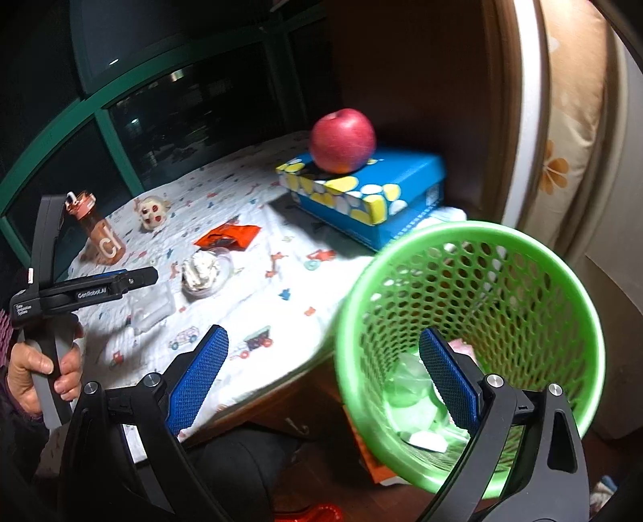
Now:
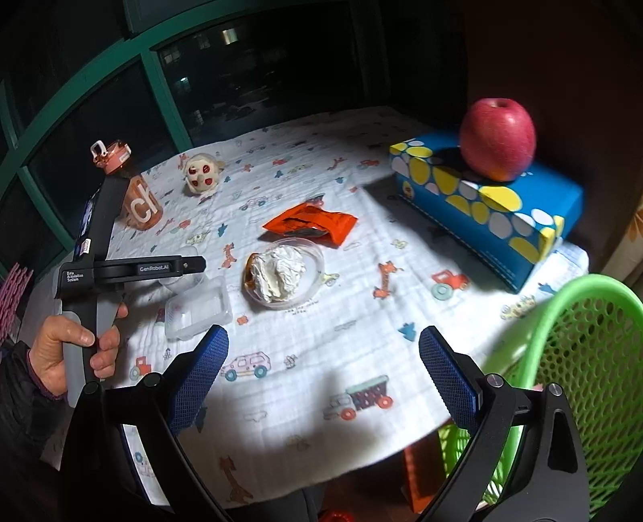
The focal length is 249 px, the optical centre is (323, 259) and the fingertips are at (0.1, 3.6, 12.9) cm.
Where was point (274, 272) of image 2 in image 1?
[193, 268]
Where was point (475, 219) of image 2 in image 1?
[328, 206]
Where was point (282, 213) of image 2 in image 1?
[208, 232]
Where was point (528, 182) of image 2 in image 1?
[375, 166]
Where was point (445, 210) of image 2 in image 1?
[314, 206]
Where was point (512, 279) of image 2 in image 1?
[371, 244]
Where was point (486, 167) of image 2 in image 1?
[329, 166]
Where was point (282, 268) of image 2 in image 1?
[197, 263]
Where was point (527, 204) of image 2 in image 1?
[362, 183]
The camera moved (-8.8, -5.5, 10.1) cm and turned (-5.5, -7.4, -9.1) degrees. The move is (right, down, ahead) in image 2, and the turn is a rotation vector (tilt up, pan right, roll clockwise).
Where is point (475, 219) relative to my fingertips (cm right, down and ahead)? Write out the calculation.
In image 1: (328, 206)
Lens distortion: too large to triangulate
Depth ~ 20.8 cm
Right of the camera ~ 14.9 cm
Down from the camera ~ -4.0 cm
From the fingertips = (right, down, depth) - fingertips = (14.9, -4.0, 20.8) - (0.1, 3.6, 12.9) = (14.8, -7.6, 7.9) cm
Between the fingers? no
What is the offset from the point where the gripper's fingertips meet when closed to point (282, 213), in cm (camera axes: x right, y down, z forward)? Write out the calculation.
In image 1: (208, 232)
Lens distortion: too large to triangulate
Depth ~ 34.0 cm
Right of the camera ~ -5.7 cm
Down from the camera ~ -6.4 cm
From the fingertips = (right, down, depth) - fingertips = (-5.7, -6.4, 34.0) - (0.1, 3.6, 12.9) = (-5.8, -10.0, 21.1) cm
Between the fingers? no
